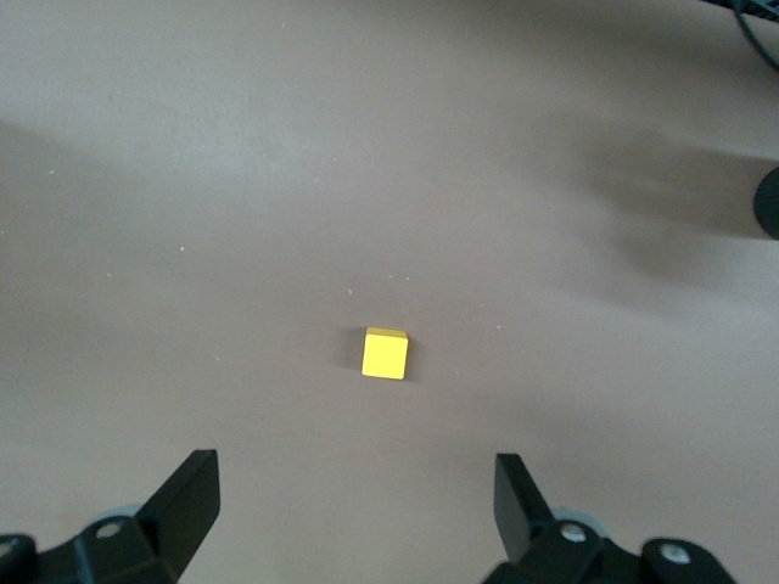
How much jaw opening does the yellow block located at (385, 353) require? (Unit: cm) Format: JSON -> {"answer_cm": 5.0}
